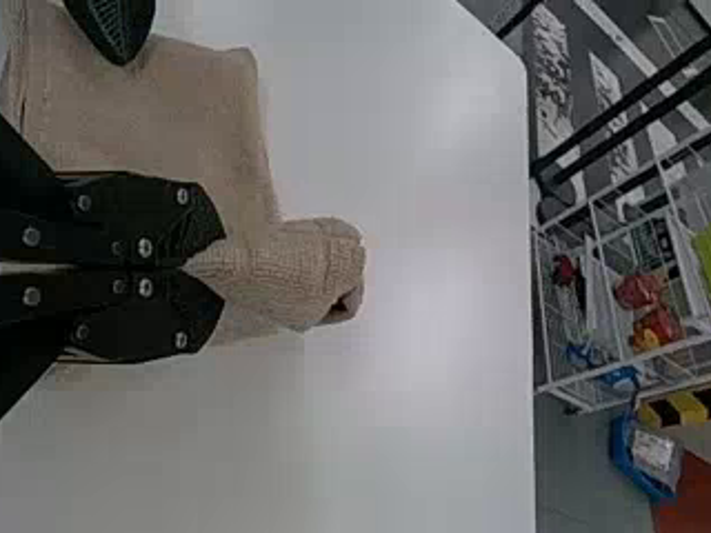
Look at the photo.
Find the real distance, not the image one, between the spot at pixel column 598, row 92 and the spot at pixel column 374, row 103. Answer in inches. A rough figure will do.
155 inches
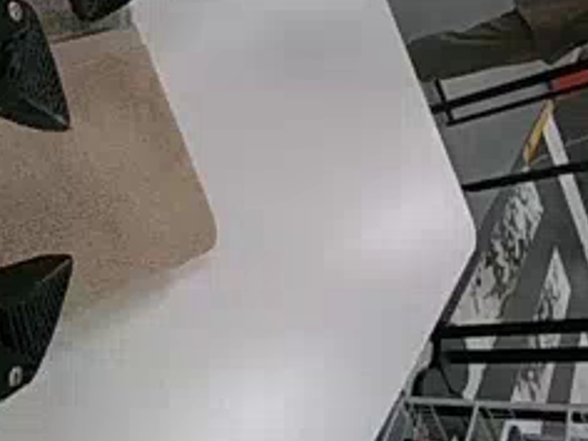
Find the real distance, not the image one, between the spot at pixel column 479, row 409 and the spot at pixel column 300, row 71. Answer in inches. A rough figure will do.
64 inches
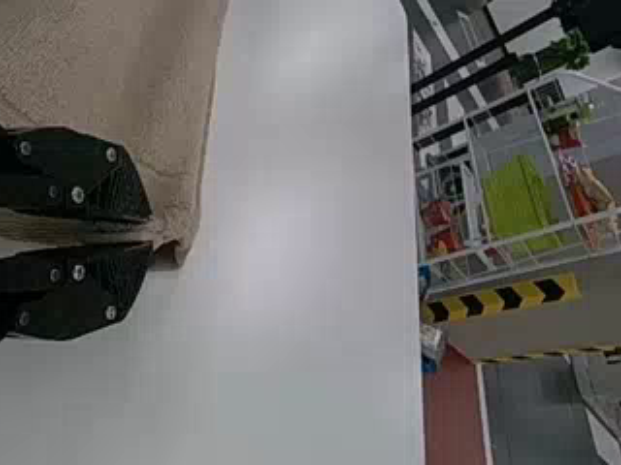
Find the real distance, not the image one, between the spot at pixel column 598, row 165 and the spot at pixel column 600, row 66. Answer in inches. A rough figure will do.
252 inches
